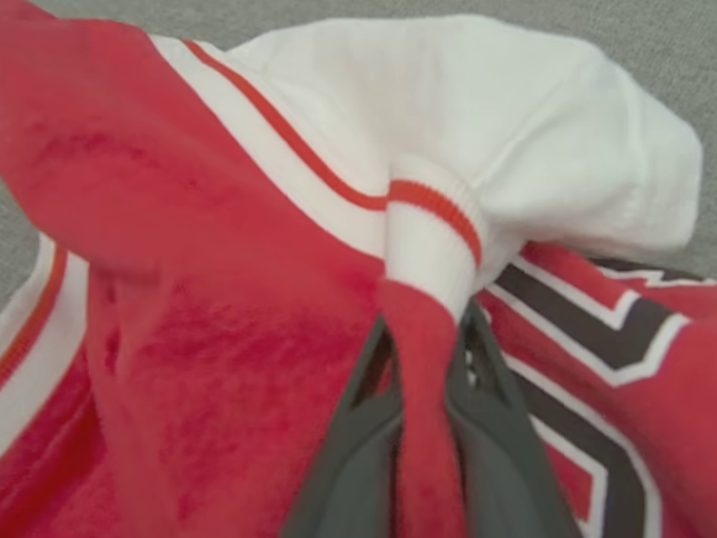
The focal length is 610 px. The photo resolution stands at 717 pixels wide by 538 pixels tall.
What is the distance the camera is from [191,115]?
0.455 feet

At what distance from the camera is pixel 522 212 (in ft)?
0.350

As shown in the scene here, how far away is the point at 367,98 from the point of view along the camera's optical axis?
0.135 meters

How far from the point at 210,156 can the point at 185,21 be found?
0.392 ft

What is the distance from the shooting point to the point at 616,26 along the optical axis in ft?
0.648

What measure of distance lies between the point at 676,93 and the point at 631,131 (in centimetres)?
7.7

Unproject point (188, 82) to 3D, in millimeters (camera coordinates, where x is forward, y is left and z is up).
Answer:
(146, 39, 44)

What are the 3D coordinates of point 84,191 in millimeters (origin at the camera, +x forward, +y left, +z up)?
(125, 54, 15)

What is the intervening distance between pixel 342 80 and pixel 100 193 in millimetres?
57

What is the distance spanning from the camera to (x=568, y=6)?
0.207m

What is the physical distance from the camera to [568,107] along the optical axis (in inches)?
4.45

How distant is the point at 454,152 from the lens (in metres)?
0.113

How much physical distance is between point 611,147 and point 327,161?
58mm

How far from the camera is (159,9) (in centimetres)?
23.2

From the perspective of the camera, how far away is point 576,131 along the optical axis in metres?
0.113

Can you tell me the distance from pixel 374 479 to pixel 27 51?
132mm

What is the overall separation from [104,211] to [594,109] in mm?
97

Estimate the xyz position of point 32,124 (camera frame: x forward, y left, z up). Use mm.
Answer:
(132, 68, 30)
